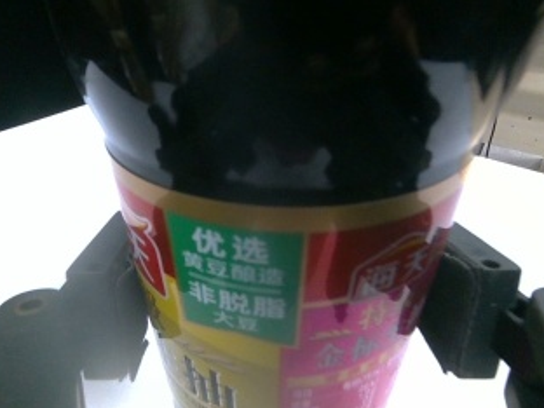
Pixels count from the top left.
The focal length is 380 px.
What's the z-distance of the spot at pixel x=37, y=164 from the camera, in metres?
approximately 0.313 m
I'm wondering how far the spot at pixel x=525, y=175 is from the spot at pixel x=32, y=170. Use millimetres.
approximately 424 mm
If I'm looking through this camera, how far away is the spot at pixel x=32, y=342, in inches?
approximately 2.0 in
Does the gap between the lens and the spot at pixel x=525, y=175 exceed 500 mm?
nope
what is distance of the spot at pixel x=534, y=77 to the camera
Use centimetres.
approximately 117.5 cm
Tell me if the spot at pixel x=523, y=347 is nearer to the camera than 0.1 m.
yep
